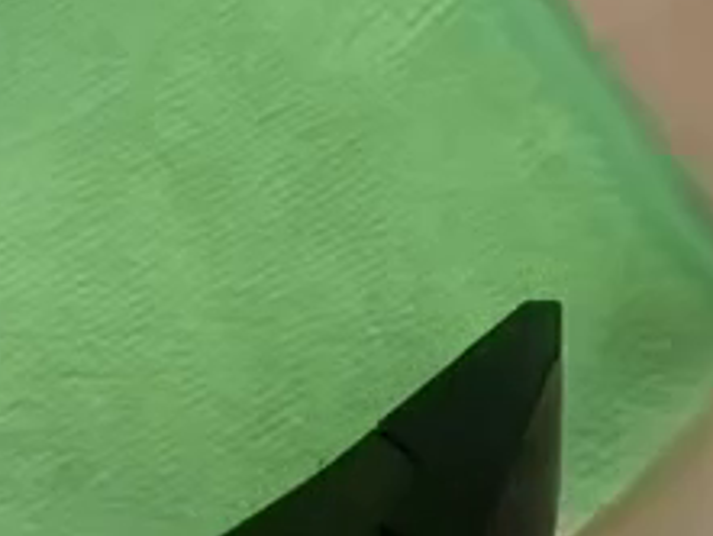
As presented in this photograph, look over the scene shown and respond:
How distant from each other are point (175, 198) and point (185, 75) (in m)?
0.017

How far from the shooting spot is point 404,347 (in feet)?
0.446

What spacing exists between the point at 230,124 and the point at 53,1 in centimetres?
3.0

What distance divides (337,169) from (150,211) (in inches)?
0.98

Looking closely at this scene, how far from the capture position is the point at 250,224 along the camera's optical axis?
14.2 cm

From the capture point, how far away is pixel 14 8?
0.494 feet

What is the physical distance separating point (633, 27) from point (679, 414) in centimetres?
5.2

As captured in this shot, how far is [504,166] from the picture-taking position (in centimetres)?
13.6

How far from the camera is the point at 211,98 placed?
5.70 inches

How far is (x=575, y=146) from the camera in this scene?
0.440 feet

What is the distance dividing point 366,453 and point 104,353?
0.076m

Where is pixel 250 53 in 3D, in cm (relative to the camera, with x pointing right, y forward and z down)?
(-1.4, 14.5, -2.9)

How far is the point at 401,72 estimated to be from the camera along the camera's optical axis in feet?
0.461

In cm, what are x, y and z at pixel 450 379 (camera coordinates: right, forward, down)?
(0.8, 8.5, 0.9)

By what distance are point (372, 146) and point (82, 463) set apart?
0.175ft

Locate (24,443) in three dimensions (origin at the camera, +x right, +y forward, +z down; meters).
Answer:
(-0.040, 0.143, 0.021)

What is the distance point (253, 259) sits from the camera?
14.1 centimetres

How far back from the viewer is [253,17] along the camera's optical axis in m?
0.145
